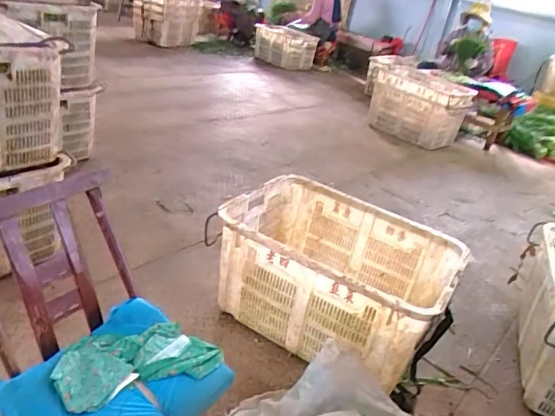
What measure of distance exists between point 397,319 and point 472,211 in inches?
60.37

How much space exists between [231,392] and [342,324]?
1.097ft

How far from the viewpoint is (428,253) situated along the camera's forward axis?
145.2 cm

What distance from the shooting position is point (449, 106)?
265.2cm

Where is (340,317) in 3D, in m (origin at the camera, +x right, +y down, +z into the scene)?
(0.161, 0.281, 1.230)

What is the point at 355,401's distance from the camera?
1236 millimetres

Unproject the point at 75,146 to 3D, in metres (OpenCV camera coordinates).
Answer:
(-0.983, -0.299, 2.334)

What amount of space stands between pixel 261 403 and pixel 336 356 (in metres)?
0.223

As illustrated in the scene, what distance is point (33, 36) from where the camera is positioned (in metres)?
1.280

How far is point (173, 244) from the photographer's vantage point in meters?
1.839

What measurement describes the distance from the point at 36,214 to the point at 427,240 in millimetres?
1182

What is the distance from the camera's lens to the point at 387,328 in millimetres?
1159

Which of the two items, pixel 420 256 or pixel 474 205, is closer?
pixel 420 256

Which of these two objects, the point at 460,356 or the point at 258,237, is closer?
the point at 258,237

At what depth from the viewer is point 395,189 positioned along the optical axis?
8.978 feet

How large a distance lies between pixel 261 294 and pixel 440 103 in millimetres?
1757

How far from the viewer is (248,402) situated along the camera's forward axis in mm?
1210

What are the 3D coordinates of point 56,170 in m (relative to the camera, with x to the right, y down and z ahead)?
(-0.680, -0.115, 1.472)

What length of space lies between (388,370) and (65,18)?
158.9 centimetres

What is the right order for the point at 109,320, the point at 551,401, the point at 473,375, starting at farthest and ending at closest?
the point at 473,375 → the point at 551,401 → the point at 109,320

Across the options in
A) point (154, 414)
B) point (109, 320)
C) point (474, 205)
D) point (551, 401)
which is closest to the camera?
point (154, 414)

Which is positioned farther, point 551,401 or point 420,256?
point 420,256

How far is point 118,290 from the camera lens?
152.9 centimetres
